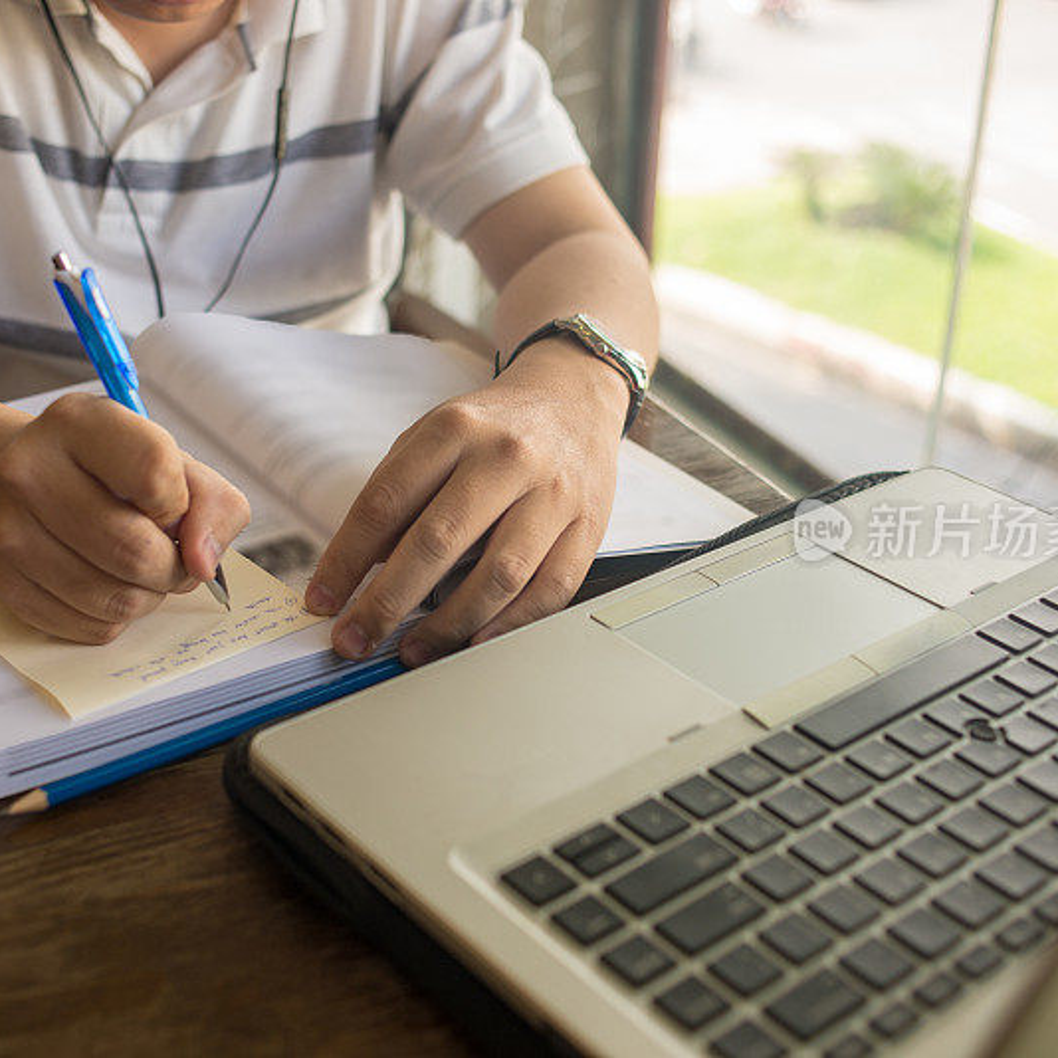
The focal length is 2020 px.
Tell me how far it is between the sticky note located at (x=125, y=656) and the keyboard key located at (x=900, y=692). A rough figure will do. about 295 mm
